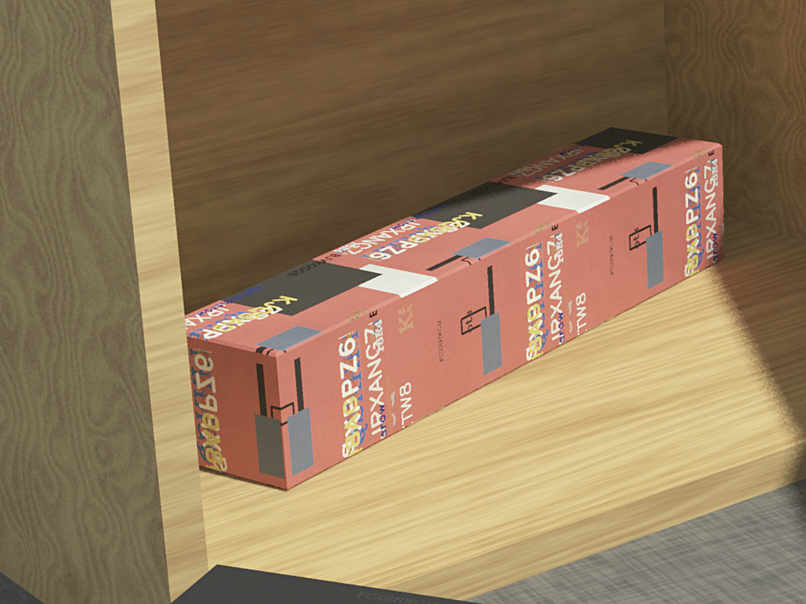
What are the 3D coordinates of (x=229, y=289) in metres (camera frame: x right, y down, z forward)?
(-0.052, -0.004, 0.826)

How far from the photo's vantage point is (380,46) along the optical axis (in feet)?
2.741

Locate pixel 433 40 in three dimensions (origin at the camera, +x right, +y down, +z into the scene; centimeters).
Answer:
(0.9, -8.0, 84.6)

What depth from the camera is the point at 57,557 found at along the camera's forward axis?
660 mm

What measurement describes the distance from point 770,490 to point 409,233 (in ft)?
0.431

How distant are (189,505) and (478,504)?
4.08 inches

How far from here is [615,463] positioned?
70.7 cm

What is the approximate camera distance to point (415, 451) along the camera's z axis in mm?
724

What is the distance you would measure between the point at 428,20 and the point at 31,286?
0.796 feet

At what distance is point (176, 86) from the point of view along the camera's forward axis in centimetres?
79.9

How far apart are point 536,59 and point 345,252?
0.451ft

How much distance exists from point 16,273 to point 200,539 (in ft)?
0.259

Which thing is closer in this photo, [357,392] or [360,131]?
[357,392]

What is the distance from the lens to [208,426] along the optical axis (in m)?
0.715

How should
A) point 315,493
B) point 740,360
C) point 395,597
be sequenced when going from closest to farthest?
point 395,597 < point 315,493 < point 740,360

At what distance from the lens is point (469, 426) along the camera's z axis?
29.02 inches

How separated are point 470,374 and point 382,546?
0.326 ft

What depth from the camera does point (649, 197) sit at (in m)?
0.813

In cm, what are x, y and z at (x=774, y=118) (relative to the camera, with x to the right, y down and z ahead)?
(11.6, -5.7, 86.1)

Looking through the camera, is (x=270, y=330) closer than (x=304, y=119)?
Yes

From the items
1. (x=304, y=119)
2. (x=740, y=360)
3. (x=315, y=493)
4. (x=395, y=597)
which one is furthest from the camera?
(x=304, y=119)

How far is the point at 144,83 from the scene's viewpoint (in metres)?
0.576

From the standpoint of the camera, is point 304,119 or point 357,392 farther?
point 304,119
